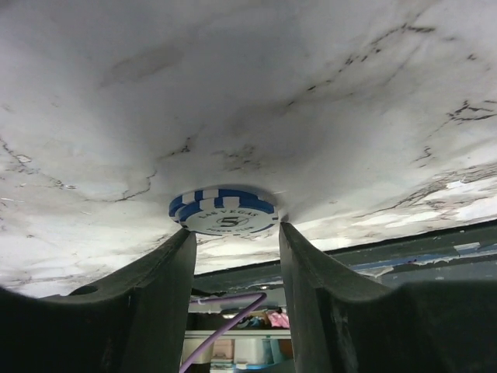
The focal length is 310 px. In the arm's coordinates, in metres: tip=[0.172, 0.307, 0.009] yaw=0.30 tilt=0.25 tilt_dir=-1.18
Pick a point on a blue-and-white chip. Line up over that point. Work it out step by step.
Blue-and-white chip: pixel (224, 214)
Where the gripper would land: (238, 228)
Error right in the picture ≈ -0.004 m
Error up in the picture ≈ 0.035 m
Picture right, in the arm's axes = (cos(yaw), sin(yaw)) = (cos(0.30), sin(0.30)) = (0.955, 0.296)
Picture up, in the arm's axes = (-sin(yaw), cos(yaw)) = (-0.296, 0.955)
Move = error right * picture right + error up * picture up = -0.004 * (0.955, 0.296) + 0.035 * (-0.296, 0.955) = (-0.014, 0.032) m
Target = tip + move = (0.172, 0.307) + (-0.014, 0.032) = (0.158, 0.339) m
Length of the move = sqrt((-0.014)^2 + 0.032^2) = 0.035 m
Lined up already (within 0.02 m)? 0.035 >= 0.02, so no
